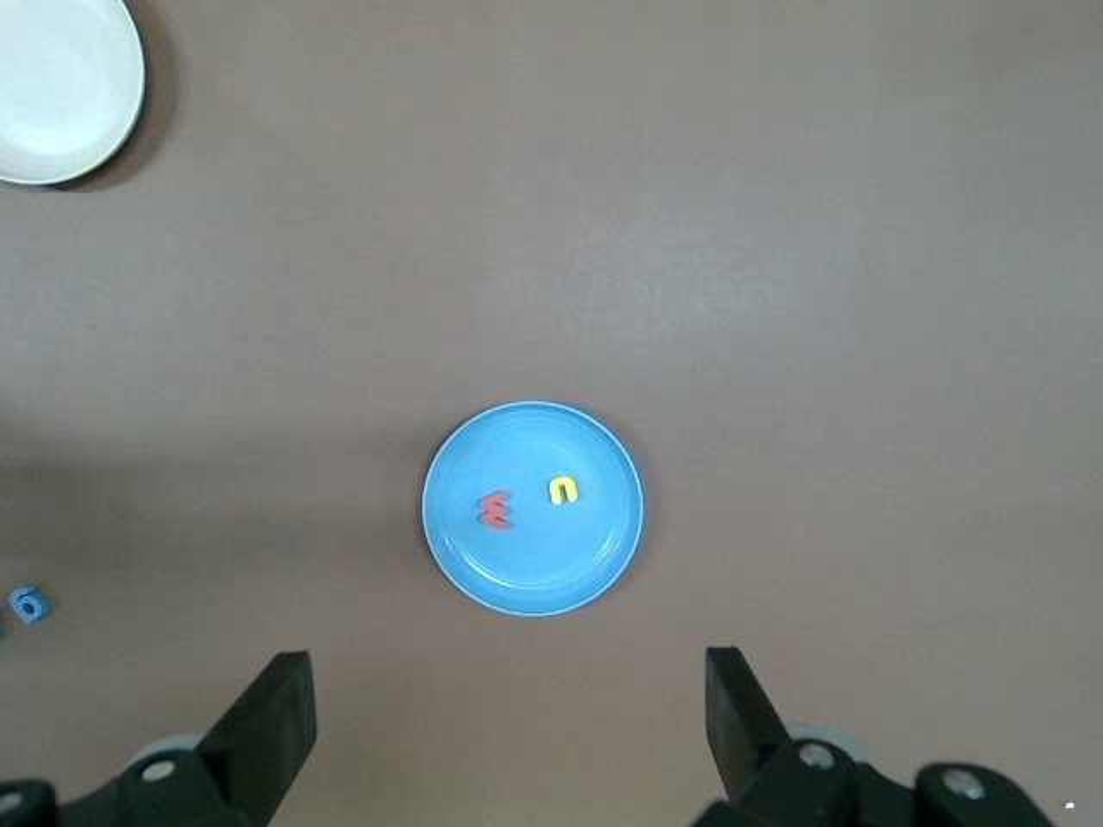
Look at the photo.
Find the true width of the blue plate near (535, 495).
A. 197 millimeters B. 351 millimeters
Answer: A
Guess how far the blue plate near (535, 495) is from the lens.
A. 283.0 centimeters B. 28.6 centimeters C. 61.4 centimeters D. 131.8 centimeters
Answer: C
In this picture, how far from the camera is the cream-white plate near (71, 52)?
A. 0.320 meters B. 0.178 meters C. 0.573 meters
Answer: C
